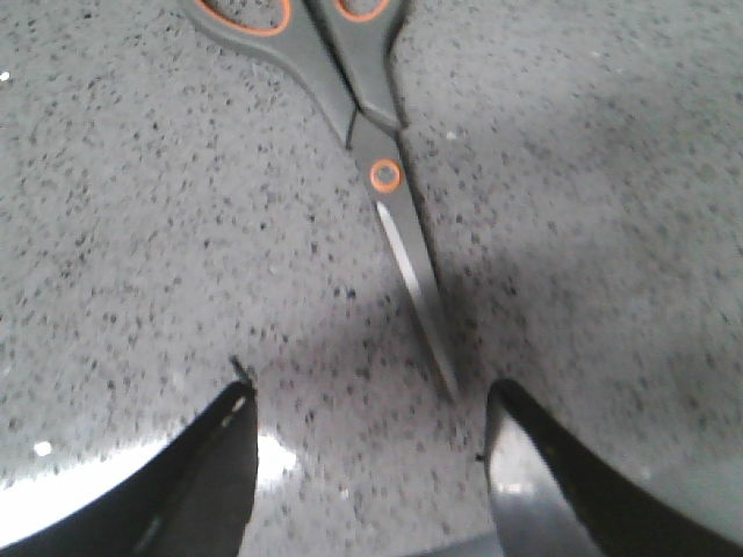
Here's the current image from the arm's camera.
Horizontally, the scissors is offset from the gripper to the left.
In this camera frame, the fingers aim at the scissors once they move up.
Along the tool axis, the scissors sits beyond the tool tip by 4.8 inches.
